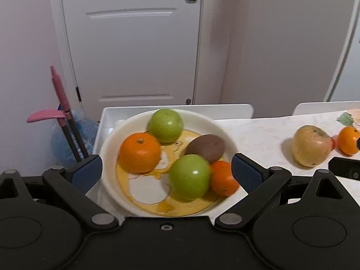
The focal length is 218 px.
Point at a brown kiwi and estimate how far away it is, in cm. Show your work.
Position in the image: (206, 146)
Endpoints: (191, 141), (224, 153)
Span in pixels = √((224 − 191)² + (153 − 141)²) = 35 px
Physical span ≈ 4.9 cm
Depth = focal length × physical span ÷ span in pixels = 218 × 4.9 ÷ 35 = 30.5 cm
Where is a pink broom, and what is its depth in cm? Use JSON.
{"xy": [61, 95], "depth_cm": 44.2}
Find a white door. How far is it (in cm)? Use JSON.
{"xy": [135, 22], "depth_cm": 109.6}
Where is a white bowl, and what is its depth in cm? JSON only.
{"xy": [112, 138], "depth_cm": 30.7}
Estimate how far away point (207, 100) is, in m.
1.460
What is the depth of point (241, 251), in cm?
4.6
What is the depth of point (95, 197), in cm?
24.9
